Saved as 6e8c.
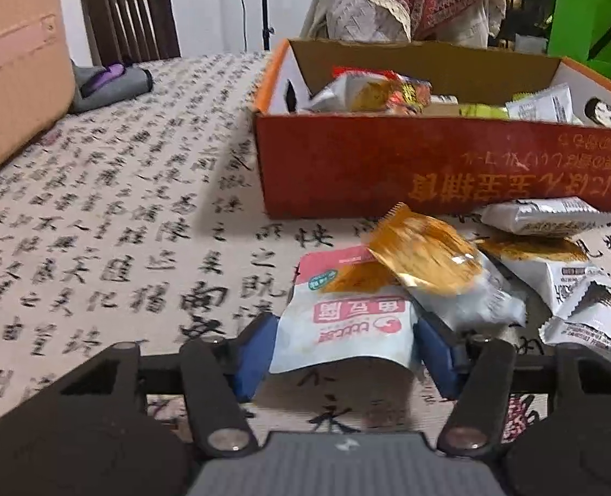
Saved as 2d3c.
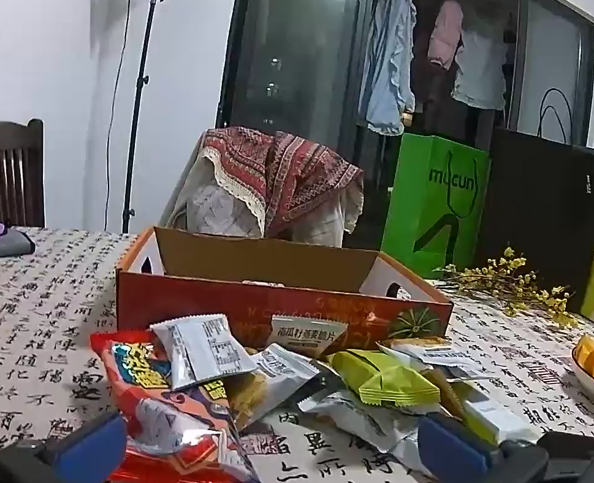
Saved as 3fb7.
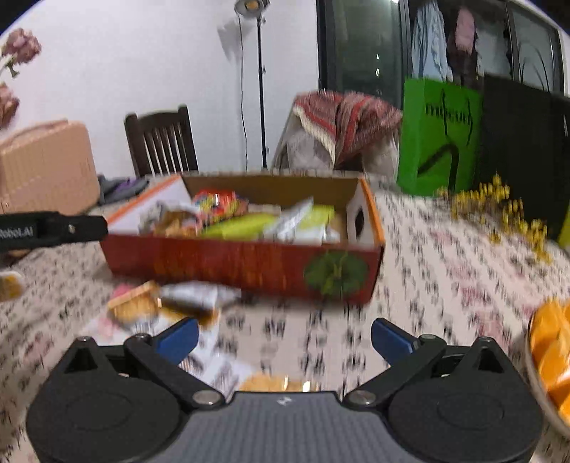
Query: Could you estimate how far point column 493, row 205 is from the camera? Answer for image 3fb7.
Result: ~38.4 cm
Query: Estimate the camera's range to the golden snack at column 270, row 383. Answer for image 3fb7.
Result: ~18.1 cm
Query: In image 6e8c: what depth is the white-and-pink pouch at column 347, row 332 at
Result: ~13.8 cm
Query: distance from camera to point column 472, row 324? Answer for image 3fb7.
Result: ~21.9 cm
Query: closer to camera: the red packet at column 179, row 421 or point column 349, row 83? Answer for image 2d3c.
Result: the red packet at column 179, row 421
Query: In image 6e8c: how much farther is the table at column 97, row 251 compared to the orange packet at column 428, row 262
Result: ~7.9 cm
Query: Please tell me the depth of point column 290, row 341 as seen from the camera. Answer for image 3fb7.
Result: ~22.4 cm
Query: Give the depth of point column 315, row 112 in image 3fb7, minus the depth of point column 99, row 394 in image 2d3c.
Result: 76.0 cm
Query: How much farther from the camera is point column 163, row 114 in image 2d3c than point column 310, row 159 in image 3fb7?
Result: 85.7 cm
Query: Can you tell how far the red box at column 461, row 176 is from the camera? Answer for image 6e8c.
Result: ~22.9 cm
